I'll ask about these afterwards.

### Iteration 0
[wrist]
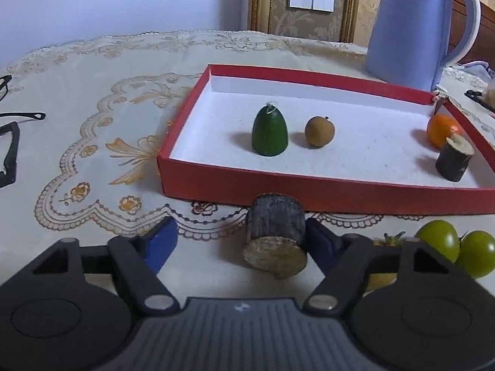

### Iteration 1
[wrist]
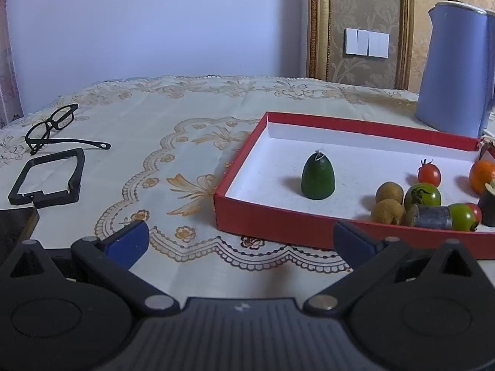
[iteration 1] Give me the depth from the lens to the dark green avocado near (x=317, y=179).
233 millimetres
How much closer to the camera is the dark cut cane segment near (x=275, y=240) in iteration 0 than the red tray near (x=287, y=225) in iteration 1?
55 millimetres
